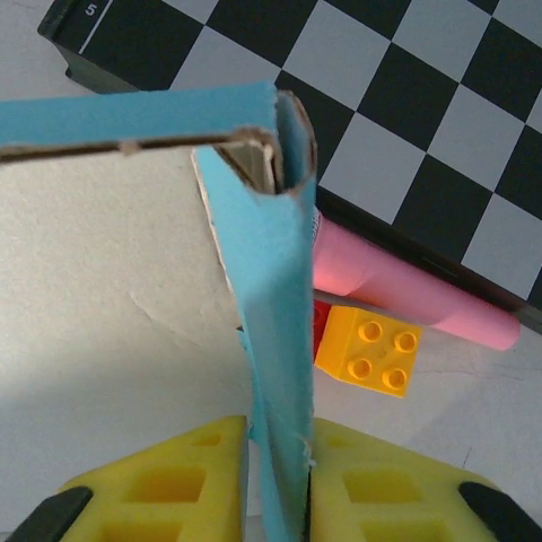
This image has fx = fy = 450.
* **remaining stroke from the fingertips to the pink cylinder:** 0.125m
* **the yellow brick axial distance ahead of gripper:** 0.086m
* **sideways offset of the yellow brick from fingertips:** 0.041m right
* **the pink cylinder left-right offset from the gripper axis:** 0.071m right
